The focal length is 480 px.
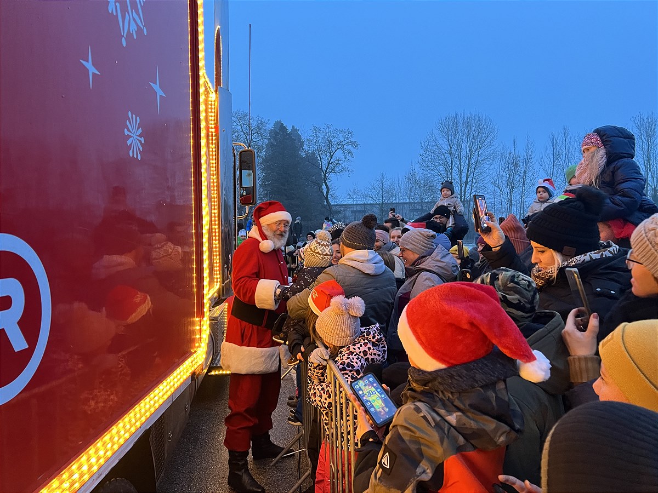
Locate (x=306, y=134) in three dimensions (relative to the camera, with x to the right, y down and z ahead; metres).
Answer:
(-1.73, -8.73, 37.41)

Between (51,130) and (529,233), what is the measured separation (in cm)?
251

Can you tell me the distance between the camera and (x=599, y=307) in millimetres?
2449

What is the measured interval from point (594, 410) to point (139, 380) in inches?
61.9

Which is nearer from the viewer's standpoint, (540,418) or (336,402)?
(540,418)

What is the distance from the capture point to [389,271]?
3791mm

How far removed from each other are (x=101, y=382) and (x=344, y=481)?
1.48 metres

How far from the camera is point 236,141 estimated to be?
1259 inches

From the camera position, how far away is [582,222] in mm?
2736

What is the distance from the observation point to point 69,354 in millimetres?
1321

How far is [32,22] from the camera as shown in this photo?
46.8 inches

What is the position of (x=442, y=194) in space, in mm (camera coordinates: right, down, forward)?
(2030, -934, 8570)

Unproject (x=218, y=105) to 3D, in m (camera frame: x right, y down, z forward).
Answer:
(-0.99, -1.26, 4.30)

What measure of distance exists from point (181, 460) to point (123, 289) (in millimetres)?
3122

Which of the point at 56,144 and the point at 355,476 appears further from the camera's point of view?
the point at 355,476

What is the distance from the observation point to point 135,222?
1825 mm

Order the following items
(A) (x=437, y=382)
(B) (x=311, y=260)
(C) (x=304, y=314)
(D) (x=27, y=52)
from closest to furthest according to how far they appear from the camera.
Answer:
(D) (x=27, y=52) → (A) (x=437, y=382) → (C) (x=304, y=314) → (B) (x=311, y=260)

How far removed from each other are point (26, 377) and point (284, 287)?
2.70 m

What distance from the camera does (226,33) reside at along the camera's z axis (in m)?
5.07

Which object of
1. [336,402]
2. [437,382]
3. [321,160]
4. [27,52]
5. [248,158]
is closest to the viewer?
[27,52]

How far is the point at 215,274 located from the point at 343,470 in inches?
82.5

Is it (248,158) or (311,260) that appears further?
(248,158)

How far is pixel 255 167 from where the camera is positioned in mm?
5852
